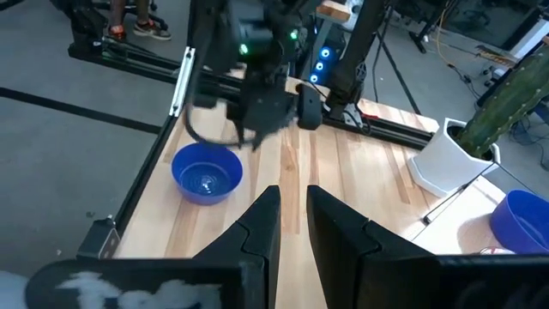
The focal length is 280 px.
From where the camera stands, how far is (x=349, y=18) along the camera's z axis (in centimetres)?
153.8

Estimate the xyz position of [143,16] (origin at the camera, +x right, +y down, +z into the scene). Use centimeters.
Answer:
(-101.5, -108.3, 217.7)

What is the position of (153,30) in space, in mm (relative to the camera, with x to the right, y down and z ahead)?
(-995, -1038, 2323)

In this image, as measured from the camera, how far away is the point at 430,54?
13.491 feet

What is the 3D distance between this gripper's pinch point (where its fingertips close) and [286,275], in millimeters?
370

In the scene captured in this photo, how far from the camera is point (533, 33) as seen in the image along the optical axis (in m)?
4.42

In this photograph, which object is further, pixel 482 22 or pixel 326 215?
pixel 482 22

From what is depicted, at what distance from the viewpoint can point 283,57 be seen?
31.8 centimetres

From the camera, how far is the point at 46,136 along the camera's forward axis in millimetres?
1435

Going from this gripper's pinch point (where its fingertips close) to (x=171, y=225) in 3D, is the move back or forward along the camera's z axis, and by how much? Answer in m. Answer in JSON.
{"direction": "forward", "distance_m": 0.328}

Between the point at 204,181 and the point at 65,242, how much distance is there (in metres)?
0.99

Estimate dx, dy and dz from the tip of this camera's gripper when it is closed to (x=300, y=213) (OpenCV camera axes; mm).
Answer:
(42, 93, 415)

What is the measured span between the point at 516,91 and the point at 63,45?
8.243ft

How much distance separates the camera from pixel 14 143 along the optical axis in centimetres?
136.0

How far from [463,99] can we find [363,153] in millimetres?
3448

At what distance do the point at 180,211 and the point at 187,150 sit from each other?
109mm

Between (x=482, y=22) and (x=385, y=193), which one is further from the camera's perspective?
(x=482, y=22)

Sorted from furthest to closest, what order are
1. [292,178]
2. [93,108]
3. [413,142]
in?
1. [93,108]
2. [413,142]
3. [292,178]

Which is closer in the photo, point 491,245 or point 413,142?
point 491,245

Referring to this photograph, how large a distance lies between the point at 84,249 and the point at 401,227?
21.64 inches

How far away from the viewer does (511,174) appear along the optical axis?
2.50m

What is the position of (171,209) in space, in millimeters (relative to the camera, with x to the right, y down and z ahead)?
(-166, 90, 456)

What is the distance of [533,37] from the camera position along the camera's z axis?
445.0 centimetres

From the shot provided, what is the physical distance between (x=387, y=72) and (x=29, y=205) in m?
3.40

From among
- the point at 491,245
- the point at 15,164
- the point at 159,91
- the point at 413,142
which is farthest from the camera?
the point at 159,91

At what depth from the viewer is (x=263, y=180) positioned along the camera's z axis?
0.55 m

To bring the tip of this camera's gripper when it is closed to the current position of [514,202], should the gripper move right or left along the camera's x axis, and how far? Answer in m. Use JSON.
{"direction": "right", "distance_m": 0.381}
